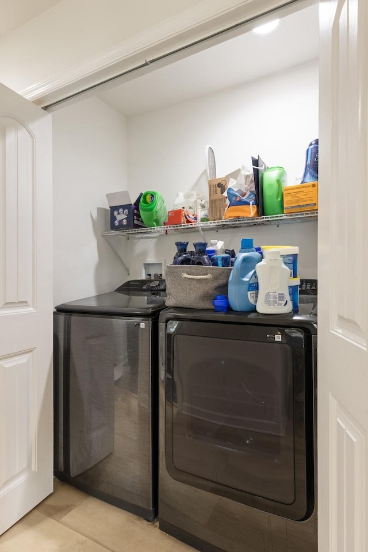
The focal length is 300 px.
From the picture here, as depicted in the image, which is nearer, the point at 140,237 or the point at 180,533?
the point at 180,533

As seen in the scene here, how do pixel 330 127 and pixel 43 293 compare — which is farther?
pixel 43 293

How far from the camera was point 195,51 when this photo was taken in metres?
1.25

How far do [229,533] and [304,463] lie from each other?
482 millimetres

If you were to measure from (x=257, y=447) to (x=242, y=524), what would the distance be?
0.34 metres

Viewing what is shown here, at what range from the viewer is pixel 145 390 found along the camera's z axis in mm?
1422

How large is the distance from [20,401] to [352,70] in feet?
5.90

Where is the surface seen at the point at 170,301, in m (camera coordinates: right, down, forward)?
(-0.07, 0.13, 1.47)

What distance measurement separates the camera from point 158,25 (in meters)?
1.20

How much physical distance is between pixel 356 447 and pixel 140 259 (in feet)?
6.92

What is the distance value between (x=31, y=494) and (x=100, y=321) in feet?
3.06

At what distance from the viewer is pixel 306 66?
1.95m

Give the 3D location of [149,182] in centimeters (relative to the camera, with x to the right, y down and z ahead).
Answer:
(-29, -80, 254)

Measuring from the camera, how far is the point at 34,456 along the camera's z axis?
4.97 ft

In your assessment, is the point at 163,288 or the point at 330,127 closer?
the point at 330,127

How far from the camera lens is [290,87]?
200 centimetres

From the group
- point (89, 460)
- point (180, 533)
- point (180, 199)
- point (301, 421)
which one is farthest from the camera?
point (180, 199)

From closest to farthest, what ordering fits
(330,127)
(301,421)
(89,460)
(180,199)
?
(330,127) < (301,421) < (89,460) < (180,199)

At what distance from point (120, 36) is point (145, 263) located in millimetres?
1539

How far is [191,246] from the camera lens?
2.36m

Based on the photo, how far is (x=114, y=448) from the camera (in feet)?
4.94

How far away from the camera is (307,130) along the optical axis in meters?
1.96

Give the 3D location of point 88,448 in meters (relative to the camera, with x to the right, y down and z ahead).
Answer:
(-0.51, 0.92, 1.58)
